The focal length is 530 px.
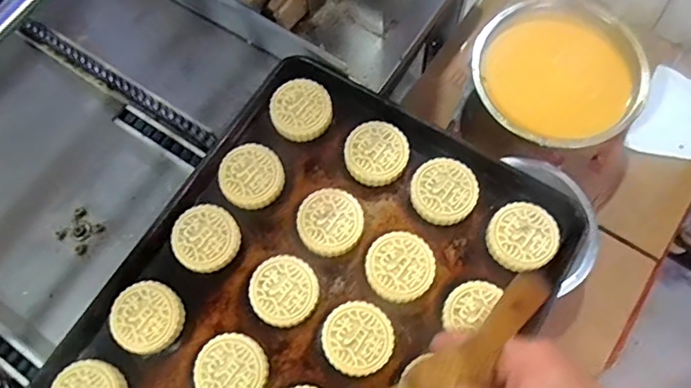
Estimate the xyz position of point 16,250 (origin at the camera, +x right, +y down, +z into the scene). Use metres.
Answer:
(-0.388, 0.066, 0.626)

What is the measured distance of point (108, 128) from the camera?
694mm

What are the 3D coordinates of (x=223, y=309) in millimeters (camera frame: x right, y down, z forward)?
(-131, 124, 569)

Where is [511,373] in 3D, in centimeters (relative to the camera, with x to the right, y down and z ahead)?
(12.6, 13.7, 40.3)

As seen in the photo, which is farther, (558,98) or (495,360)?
(558,98)

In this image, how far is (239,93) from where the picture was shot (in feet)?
2.291

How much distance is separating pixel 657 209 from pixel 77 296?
76.4 cm

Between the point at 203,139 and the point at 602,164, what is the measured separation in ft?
1.829

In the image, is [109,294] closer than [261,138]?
Yes

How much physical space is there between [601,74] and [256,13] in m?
0.471

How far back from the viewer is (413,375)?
0.472m

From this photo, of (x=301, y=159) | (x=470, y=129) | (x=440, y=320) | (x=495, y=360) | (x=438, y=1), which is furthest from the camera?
(x=470, y=129)

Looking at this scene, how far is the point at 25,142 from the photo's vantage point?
2.307ft

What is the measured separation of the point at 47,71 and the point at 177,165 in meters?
0.258

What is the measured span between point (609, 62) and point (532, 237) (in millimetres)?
332

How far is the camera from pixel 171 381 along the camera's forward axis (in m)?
0.548

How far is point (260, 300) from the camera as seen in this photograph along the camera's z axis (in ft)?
1.801

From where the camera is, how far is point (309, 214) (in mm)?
578

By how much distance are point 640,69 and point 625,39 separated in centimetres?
4.5

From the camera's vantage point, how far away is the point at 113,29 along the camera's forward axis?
2.469 ft

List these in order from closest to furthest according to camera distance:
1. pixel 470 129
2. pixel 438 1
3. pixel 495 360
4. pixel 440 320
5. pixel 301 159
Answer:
1. pixel 495 360
2. pixel 440 320
3. pixel 301 159
4. pixel 438 1
5. pixel 470 129

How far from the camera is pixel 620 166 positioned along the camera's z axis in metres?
0.766

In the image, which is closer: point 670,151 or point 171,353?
point 171,353
